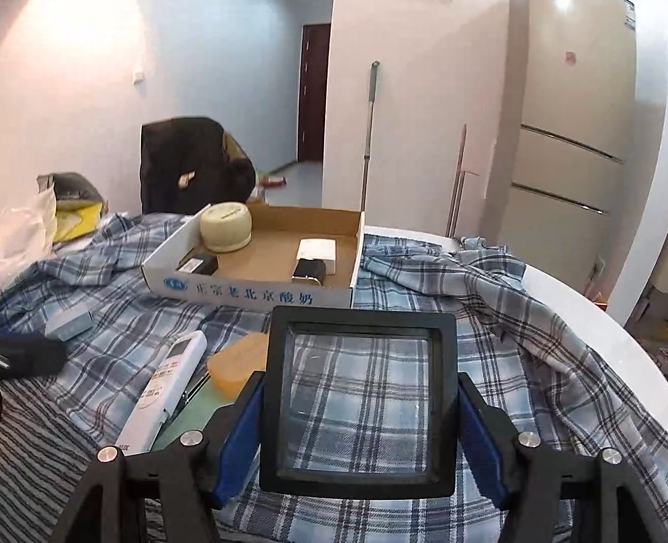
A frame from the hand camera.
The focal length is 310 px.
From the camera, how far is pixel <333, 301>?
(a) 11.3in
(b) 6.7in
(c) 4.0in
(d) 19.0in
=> a
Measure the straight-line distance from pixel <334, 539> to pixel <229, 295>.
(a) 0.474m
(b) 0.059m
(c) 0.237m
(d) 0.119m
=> c
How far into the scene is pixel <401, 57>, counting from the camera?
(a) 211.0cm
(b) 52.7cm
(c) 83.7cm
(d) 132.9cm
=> d
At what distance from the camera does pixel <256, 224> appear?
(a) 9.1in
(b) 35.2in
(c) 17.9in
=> c
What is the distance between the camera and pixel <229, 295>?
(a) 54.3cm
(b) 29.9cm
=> b
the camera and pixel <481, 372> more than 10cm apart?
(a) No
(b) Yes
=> b
